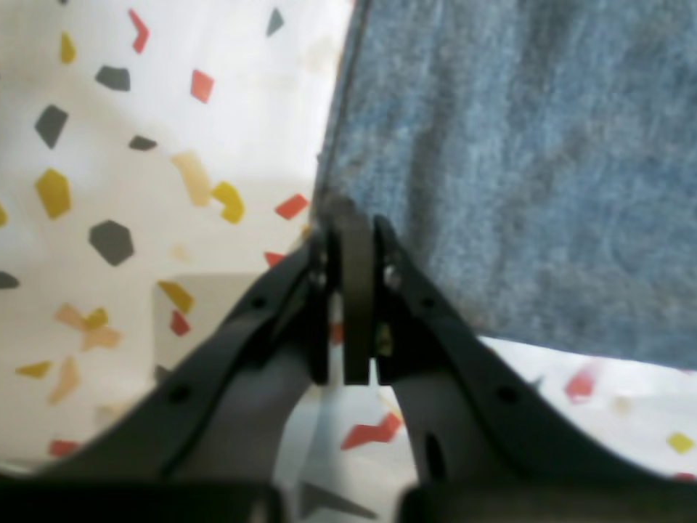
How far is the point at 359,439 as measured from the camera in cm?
12.9

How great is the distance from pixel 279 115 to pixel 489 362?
0.305 ft

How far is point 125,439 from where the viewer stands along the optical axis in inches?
2.16

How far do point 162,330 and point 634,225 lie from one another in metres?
0.15

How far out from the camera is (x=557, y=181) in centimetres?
12.0

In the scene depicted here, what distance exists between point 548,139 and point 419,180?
0.04m

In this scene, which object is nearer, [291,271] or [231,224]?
[291,271]

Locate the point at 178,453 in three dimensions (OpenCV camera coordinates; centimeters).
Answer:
(-2.3, 2.6, 5.3)

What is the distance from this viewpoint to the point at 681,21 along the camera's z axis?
0.11 metres

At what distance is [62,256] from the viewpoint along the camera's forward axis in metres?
0.13

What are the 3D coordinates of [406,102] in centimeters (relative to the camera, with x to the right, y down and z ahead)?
(1.7, -4.8, 11.9)

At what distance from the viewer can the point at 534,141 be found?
4.72 inches

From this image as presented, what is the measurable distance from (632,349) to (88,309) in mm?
178

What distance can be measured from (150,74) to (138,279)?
2.55 inches

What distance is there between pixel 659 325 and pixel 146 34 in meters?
0.18

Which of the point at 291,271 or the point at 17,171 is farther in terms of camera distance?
the point at 17,171

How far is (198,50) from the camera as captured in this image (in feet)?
0.39

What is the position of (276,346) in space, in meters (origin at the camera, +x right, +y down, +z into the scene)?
(-0.015, 0.018, 0.081)

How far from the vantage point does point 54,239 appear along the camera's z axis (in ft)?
0.43

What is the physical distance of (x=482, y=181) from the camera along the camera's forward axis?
120mm
